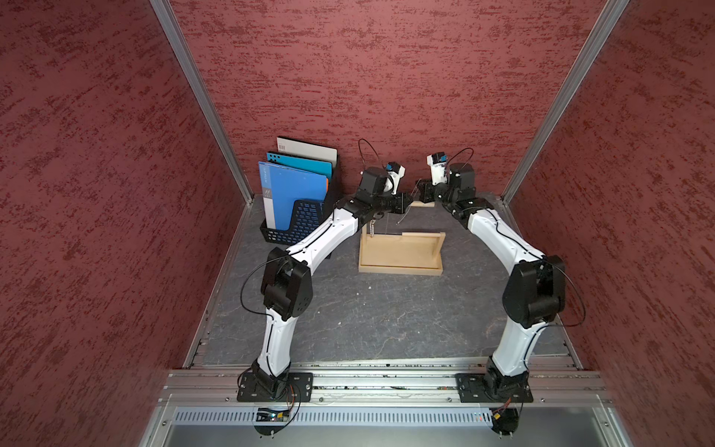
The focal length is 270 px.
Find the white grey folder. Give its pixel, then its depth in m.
(305, 150), 0.997 m
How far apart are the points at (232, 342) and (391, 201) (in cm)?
65.3
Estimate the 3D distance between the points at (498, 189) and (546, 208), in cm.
26.2
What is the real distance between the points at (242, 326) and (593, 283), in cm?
107.9
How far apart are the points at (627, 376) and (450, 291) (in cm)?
48.1
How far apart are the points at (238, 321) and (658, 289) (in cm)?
112.9
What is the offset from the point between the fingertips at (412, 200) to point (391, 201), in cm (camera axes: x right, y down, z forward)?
-7.5, 1.2, -9.2
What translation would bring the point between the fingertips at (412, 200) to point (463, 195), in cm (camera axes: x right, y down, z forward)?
10.8, 0.0, -14.8
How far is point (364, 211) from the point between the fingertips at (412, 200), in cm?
26.1
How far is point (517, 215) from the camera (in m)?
1.20
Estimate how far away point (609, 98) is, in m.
0.75
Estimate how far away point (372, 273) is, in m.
0.99
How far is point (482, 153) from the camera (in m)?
1.09
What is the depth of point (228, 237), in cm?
111.0
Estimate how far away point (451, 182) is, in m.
0.72
